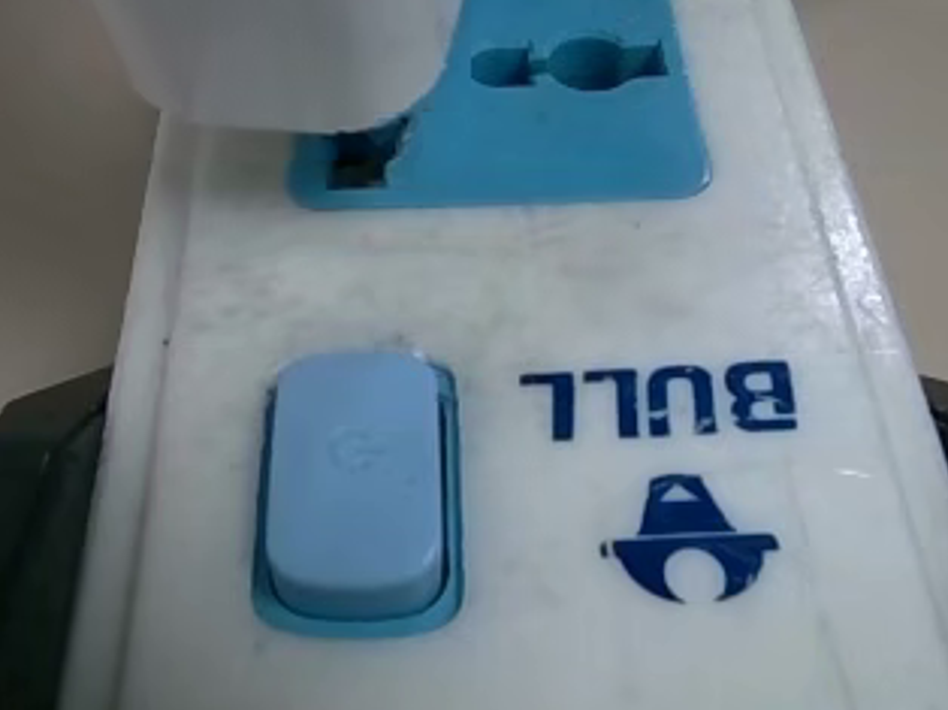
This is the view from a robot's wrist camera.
Looking at the picture, what's the actual width of the blue switch at (357, 560)? -> 1.1 centimeters
Where along the depth axis is the blue switch at (357, 560), counting from the camera? -> 7.0 centimeters
length the blue switch at (357, 560) please -> 1.9 centimeters
